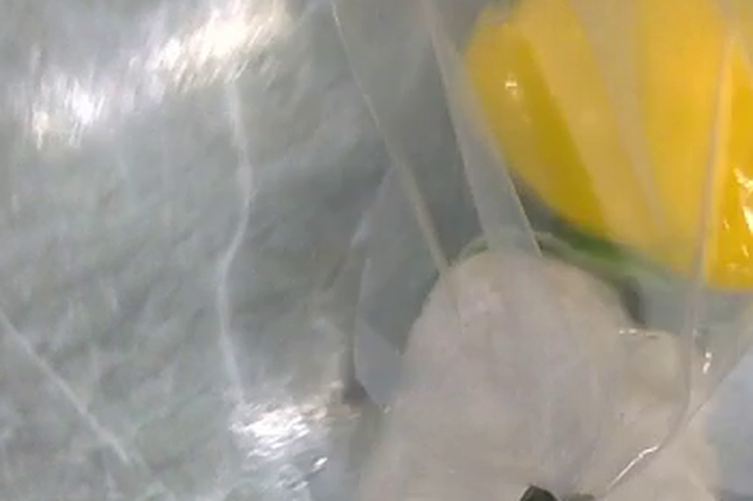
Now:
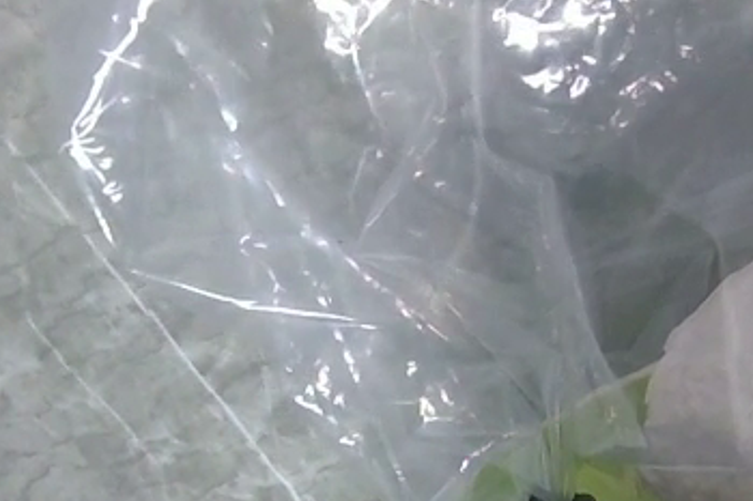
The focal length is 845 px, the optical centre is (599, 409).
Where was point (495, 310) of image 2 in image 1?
[268, 282]
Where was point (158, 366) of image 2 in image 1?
[0, 353]
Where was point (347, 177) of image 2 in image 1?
[149, 192]
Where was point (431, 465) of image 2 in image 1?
[232, 413]
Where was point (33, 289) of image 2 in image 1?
out of view
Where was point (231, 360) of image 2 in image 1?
[63, 342]
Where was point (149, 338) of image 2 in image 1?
out of view
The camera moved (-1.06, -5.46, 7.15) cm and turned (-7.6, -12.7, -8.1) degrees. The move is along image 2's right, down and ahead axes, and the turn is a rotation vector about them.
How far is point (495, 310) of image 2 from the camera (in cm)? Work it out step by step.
Same point in image 1: (268, 282)
Lens distortion: small
With the camera's turn undone = (268, 282) rotated by (7.6, 12.7, 8.1) degrees = (491, 143)
Parallax in y = 143 − 310 = -167 px
Pixels from centre = 143 − 409 = -266 px
Depth = (focal length × move down − pixels from centre × move ahead) / parallax = (845 × (-5.46) − (-266) × 7.15) / (-167) = (-4613.7 − (-1901.9)) / (-167) = -2711.8 / (-167) = 16.2 cm
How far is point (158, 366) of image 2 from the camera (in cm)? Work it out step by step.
Same point in image 1: (0, 353)
Lens distortion: too large to triangulate
Depth ≈ 16.8 cm
